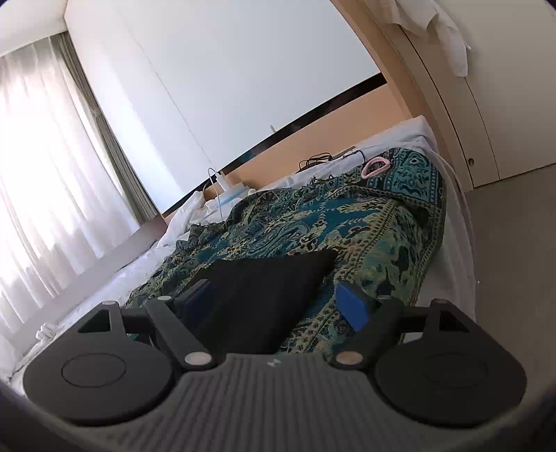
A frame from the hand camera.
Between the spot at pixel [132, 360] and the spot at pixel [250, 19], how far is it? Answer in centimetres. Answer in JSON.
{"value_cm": 88.4}
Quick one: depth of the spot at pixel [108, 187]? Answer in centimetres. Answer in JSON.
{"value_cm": 155.7}
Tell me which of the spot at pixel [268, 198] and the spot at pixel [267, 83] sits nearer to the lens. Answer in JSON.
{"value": "spot at pixel [268, 198]"}
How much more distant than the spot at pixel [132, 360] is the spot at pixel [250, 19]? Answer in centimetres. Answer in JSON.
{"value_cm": 57.8}
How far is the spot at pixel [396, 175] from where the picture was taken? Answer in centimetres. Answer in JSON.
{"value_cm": 28.6}
